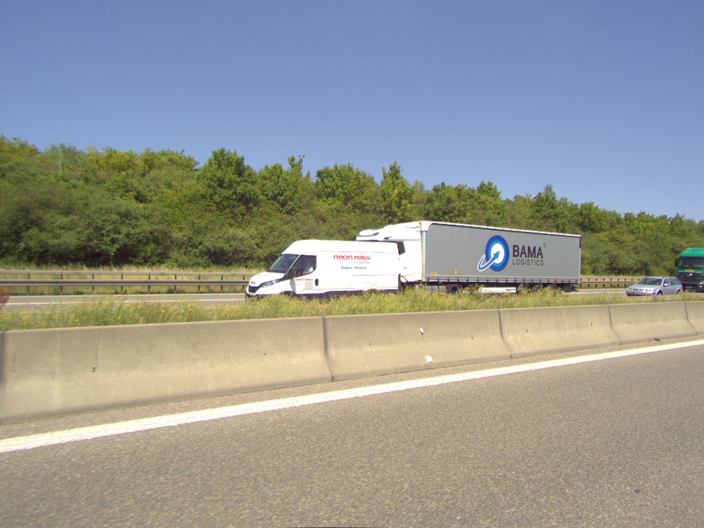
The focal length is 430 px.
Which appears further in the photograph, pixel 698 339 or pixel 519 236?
pixel 519 236

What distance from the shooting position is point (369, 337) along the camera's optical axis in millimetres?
6264

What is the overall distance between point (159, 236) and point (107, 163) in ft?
43.7

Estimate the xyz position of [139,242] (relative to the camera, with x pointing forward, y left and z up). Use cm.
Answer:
(3156, 1580, 153)

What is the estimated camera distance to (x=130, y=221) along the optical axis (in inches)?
1249

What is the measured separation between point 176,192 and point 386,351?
35327 mm

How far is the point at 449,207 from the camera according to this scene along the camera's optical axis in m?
55.8

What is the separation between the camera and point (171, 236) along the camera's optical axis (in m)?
33.0

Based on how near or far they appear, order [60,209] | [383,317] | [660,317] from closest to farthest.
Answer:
[383,317]
[660,317]
[60,209]

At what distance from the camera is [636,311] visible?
10324mm

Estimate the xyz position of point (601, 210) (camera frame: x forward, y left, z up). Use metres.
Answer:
(73.25, -40.97, 8.46)

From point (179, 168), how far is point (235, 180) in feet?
18.1

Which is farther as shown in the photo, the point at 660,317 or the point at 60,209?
the point at 60,209

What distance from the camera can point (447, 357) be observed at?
22.3 ft

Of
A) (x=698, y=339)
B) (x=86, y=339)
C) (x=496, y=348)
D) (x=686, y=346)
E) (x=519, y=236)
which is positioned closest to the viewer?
(x=86, y=339)

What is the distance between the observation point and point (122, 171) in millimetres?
37774

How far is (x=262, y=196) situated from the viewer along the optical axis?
4274 centimetres

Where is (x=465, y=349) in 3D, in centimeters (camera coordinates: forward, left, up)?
(707, -182, -132)

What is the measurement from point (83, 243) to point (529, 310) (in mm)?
30932

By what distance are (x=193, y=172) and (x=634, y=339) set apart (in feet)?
127

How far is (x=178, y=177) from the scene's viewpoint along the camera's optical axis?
41772 mm

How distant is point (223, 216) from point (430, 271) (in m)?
21.7

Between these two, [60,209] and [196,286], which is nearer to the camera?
[196,286]
